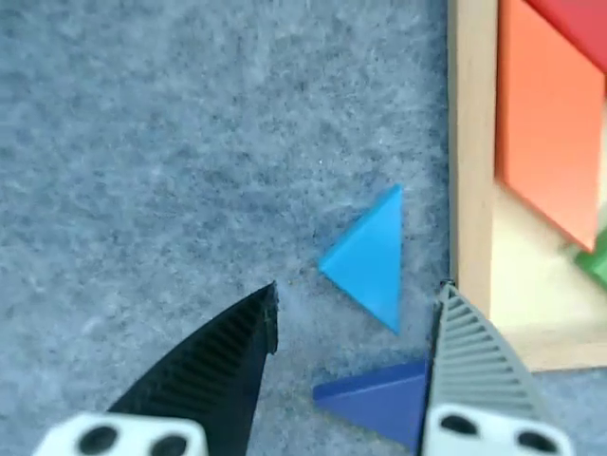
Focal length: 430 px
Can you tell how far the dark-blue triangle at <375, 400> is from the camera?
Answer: That's 13.8 cm.
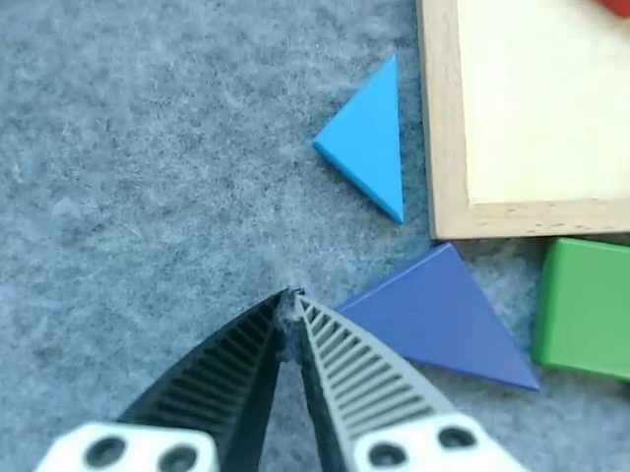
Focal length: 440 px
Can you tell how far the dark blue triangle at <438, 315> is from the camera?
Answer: That's 11.4 cm.
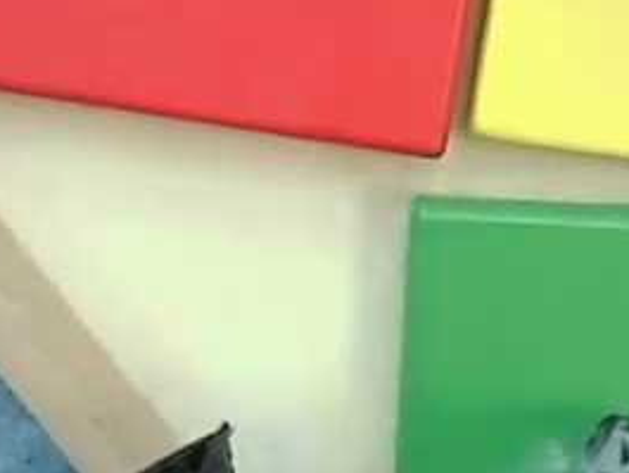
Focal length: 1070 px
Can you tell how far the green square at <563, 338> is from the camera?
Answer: That's 11.9 cm.
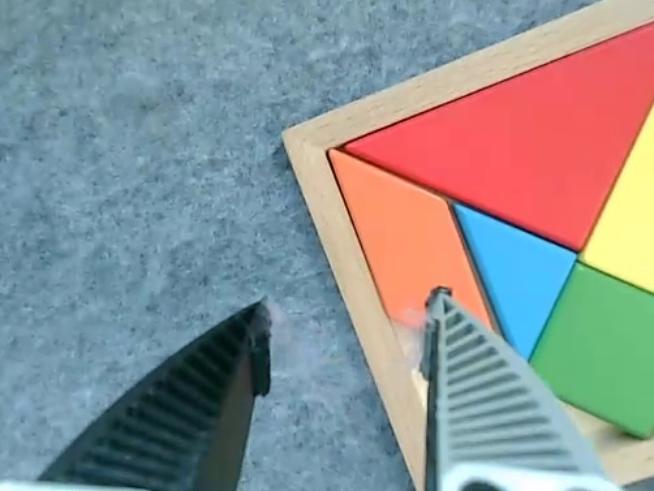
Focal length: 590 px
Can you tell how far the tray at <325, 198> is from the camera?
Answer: That's 16.0 cm.
